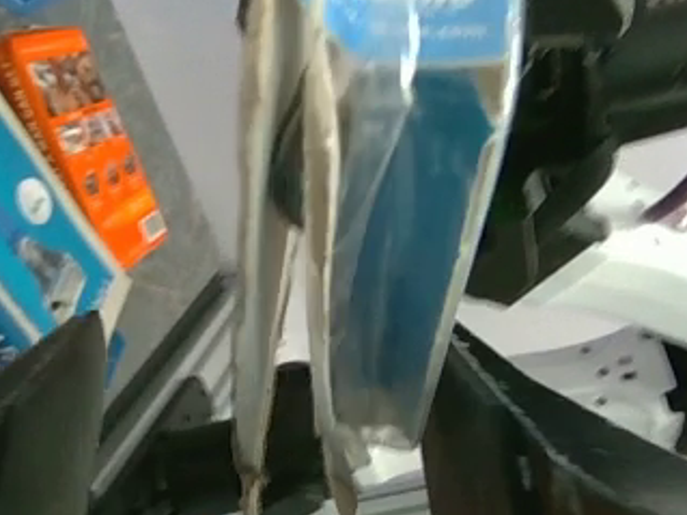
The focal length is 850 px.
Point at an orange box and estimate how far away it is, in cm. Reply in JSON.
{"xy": [46, 72], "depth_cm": 57.6}
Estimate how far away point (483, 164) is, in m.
0.092
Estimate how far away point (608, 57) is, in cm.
27.4
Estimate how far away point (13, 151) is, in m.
0.501
